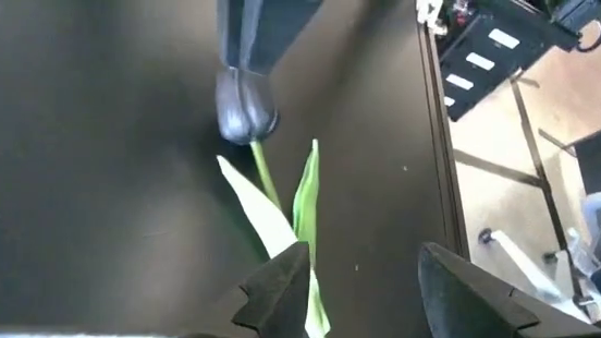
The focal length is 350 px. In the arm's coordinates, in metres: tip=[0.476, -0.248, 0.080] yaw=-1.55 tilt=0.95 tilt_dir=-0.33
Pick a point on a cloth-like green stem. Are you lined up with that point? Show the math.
Cloth-like green stem: at (262, 168)
Where the gripper would land if lowered straight down: (288, 312)
Error right in the image ≈ -0.024 m
Error up in the image ≈ 0.071 m
Image right, in the arm's axes = (cos(yaw), sin(yaw)) = (cos(-1.55), sin(-1.55)) = (0.021, -1.000)
Image up, in the arm's axes = (-sin(yaw), cos(yaw)) = (1.000, 0.021)
Move = error right · image right + error up · image up = -0.024 · (0.021, -1.000) + 0.071 · (1.000, 0.021) = (0.070, 0.025) m
New position = tip + move = (0.476, -0.248) + (0.070, 0.025) = (0.546, -0.223) m
Distance to move = √(0.070² + 0.025²) = 0.074 m
Lined up (within 0.02 m)? 0.074 ≥ 0.02, so no
